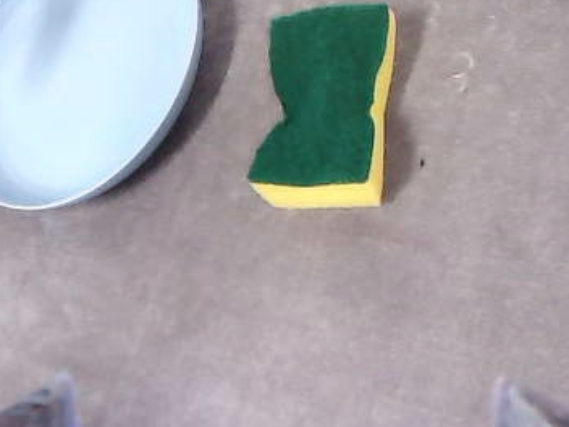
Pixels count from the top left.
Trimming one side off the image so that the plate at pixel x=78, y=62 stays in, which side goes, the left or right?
right
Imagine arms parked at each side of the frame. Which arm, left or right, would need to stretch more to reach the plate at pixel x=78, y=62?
right
